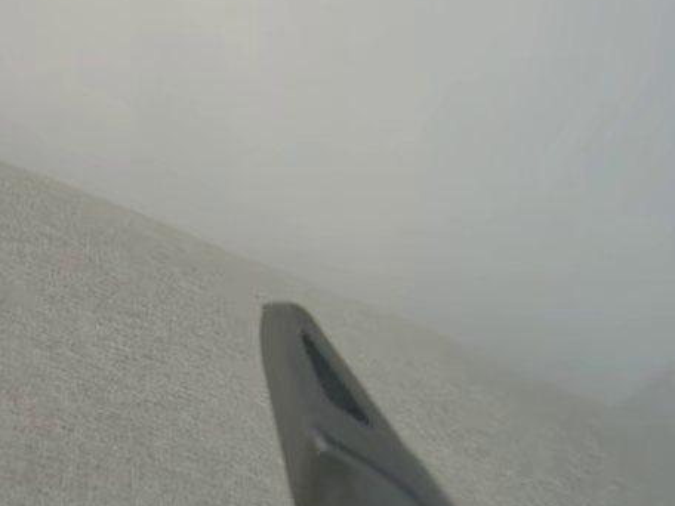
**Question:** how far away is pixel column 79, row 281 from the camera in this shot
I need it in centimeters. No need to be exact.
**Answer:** I'd estimate 33 centimeters.

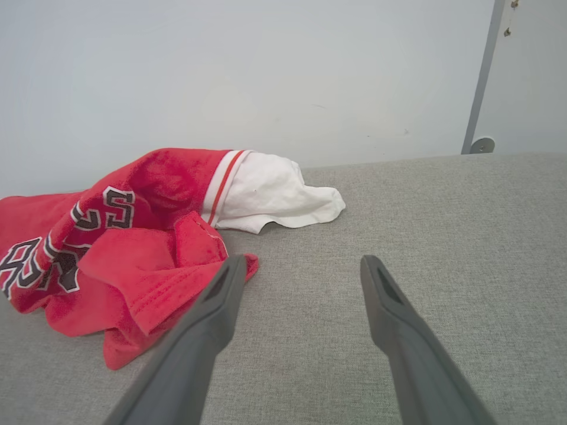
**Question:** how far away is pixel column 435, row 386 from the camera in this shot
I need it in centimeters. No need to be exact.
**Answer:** I'd estimate 6 centimeters.

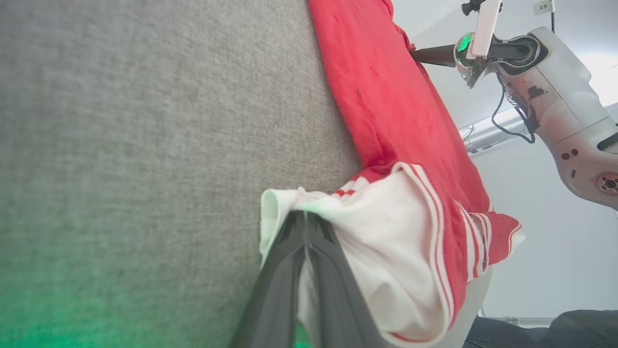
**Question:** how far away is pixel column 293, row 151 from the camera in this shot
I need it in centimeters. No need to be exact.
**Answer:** I'd estimate 9 centimeters.

